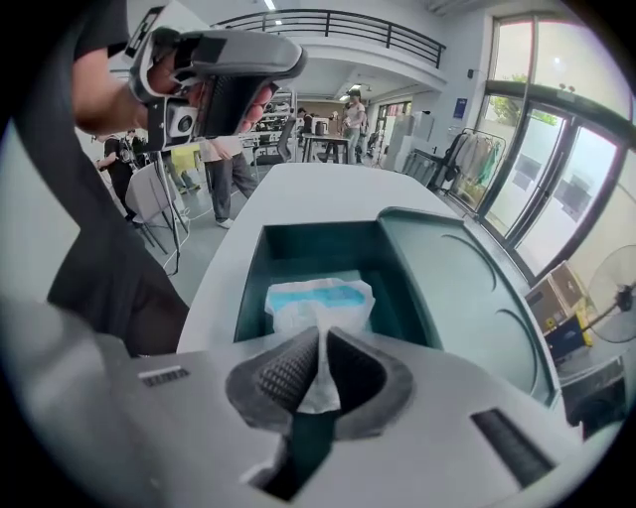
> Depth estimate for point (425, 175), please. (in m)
The depth is 2.61 m.
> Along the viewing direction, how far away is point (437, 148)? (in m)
2.57 m, roughly.
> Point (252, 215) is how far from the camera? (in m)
The depth is 0.27 m.
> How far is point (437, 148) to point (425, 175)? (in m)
I'd say 0.94 m.
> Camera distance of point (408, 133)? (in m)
3.03 m, roughly.
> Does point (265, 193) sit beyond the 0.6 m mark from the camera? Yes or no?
No
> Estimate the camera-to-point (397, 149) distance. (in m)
The camera is 3.55 m from point (397, 149).
